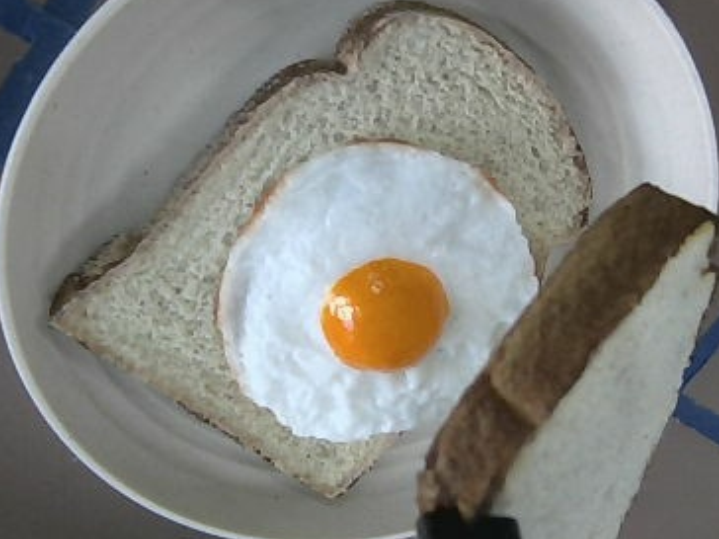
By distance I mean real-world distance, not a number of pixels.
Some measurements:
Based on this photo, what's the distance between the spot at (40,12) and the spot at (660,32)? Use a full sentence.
The distance from the spot at (40,12) to the spot at (660,32) is 156 millimetres.
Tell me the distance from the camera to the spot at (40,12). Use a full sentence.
The spot at (40,12) appears at a camera distance of 226 millimetres.
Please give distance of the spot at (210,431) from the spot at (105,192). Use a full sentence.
The spot at (105,192) lies at a distance from the spot at (210,431) of about 82 millimetres.
